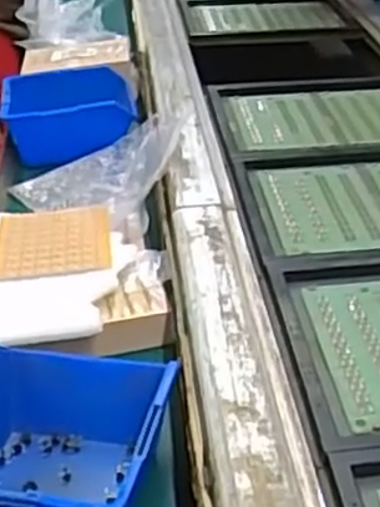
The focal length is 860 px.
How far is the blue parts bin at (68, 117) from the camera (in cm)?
91.2
